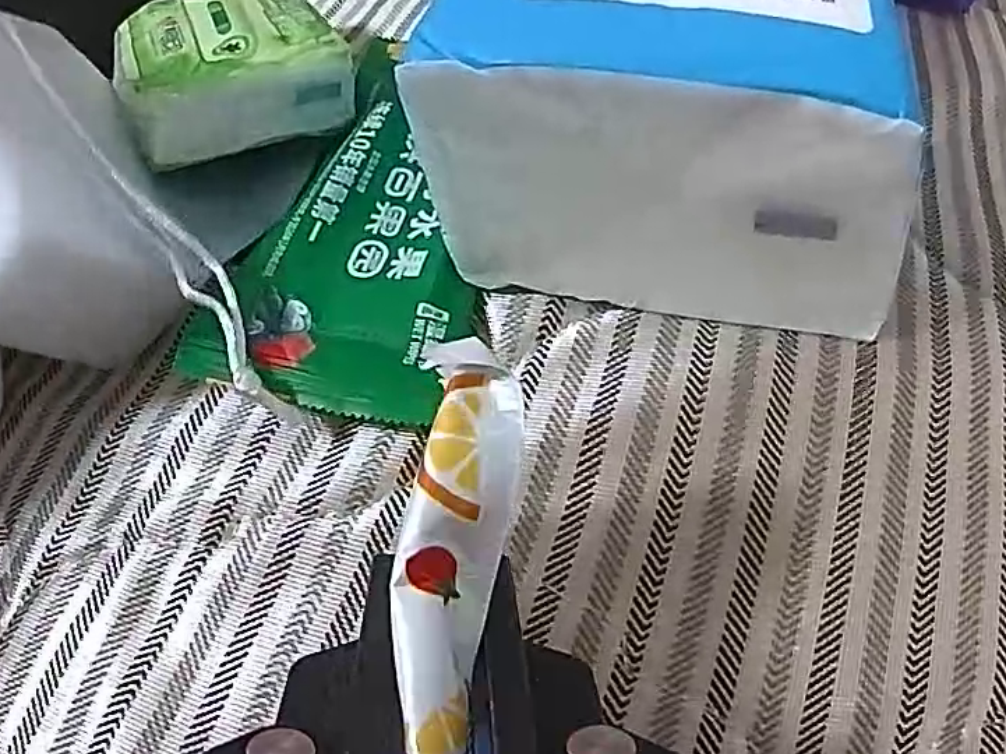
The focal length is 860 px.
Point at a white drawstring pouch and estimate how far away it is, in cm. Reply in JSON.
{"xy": [32, 207], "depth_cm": 15.6}
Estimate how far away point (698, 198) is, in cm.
14.1
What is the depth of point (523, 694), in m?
0.088
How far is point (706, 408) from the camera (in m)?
0.154
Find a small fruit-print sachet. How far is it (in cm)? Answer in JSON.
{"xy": [455, 528], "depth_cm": 9.7}
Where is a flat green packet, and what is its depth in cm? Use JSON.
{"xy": [364, 278], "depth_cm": 18.0}
